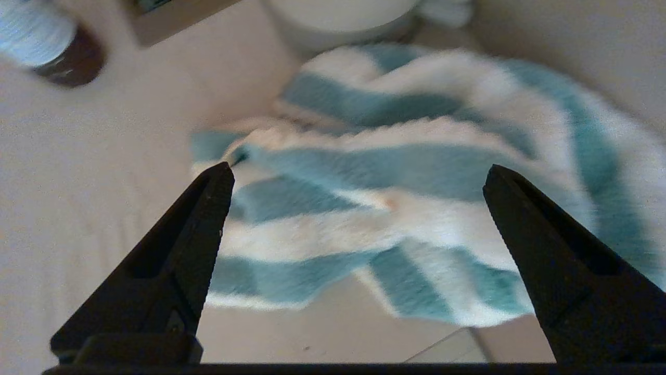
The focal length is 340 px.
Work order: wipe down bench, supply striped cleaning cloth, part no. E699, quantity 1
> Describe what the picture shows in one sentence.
A crumpled, fluffy striped cloth lies on a pale surface below two dark gripper fingers, with a bottle and a white rounded object partly in view at the top.
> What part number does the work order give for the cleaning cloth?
E699
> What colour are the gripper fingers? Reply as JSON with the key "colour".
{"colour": "black"}
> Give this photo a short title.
Striped cloth between gripper fingers
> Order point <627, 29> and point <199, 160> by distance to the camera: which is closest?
point <627, 29>
